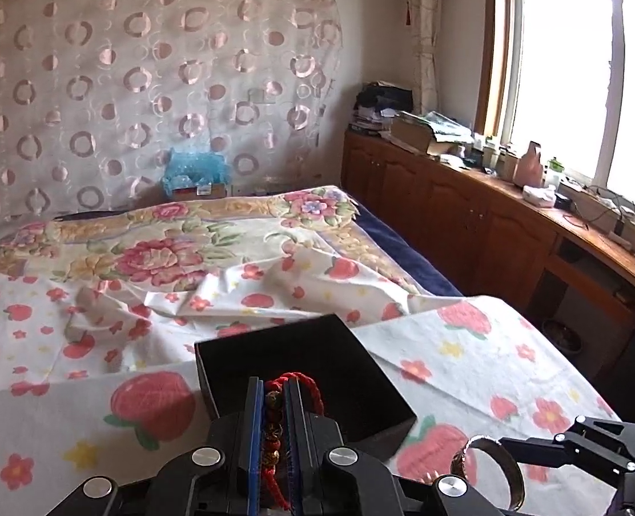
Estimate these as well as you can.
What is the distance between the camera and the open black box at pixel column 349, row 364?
28.6cm
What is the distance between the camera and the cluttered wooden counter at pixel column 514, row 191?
136.7cm
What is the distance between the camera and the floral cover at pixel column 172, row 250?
103.7cm
